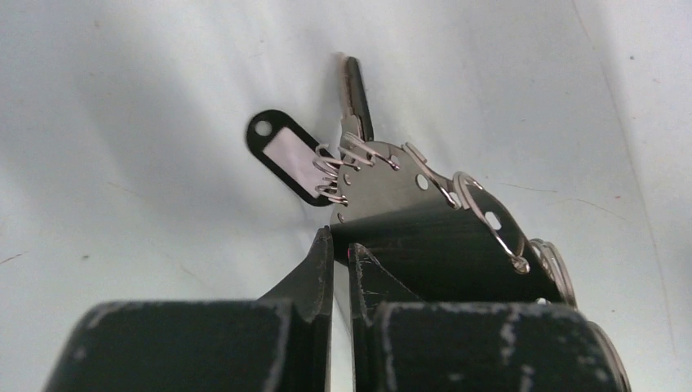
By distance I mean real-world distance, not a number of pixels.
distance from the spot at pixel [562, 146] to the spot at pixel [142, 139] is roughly 19.2 cm
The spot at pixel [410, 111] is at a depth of 15.7 cm.
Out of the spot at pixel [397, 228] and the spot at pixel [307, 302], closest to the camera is the spot at pixel [307, 302].
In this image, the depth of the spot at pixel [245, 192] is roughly 14.7 cm.
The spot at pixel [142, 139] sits 13.6 cm from the camera.
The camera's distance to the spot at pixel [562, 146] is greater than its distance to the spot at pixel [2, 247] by 4.4 cm.
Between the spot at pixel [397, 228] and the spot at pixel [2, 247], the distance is 14.9 cm.
